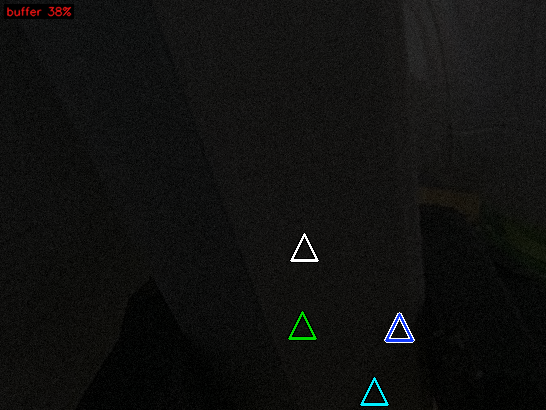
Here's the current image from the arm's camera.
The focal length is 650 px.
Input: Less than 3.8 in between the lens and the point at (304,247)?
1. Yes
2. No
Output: 1
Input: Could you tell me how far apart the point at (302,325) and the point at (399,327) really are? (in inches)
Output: 0.4 in.
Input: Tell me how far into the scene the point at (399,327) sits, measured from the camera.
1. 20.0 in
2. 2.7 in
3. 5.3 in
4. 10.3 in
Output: 2
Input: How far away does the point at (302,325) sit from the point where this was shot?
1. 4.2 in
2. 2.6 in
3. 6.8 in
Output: 2
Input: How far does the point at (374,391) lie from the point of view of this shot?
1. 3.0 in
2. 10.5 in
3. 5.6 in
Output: 1
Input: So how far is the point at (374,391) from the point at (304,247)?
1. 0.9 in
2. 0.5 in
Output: 1
